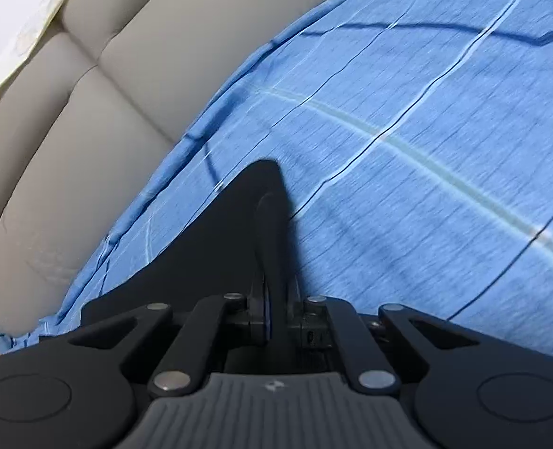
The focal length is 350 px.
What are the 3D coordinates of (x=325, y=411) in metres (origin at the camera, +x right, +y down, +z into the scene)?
(0.008, 0.031, 0.051)

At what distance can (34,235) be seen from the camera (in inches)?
21.69

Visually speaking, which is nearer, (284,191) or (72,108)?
(284,191)

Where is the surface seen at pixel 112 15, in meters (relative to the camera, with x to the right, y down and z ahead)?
(-0.283, -0.350, 0.475)

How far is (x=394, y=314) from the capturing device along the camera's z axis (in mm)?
87

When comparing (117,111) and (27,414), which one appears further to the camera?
(117,111)

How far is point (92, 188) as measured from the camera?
53.8cm

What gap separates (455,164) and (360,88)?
0.357ft

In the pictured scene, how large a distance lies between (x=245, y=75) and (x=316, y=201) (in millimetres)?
341

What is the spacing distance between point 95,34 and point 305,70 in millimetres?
425

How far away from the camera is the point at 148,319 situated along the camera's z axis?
81 mm

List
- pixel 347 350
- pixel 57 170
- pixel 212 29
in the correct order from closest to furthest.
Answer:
pixel 347 350, pixel 212 29, pixel 57 170

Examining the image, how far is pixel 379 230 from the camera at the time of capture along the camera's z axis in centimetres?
15.9

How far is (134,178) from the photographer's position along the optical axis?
544mm

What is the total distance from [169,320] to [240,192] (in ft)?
0.47

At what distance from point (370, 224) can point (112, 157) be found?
0.50 m

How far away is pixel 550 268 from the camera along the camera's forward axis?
9.8 centimetres

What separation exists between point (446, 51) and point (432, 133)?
0.231 feet

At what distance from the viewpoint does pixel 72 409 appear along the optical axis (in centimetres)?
4.6

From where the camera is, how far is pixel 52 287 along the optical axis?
1.917ft

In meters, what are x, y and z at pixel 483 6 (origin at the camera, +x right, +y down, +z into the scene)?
(0.145, -0.147, 0.176)

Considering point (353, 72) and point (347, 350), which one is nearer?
point (347, 350)

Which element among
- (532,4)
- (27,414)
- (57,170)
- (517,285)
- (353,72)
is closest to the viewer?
(27,414)
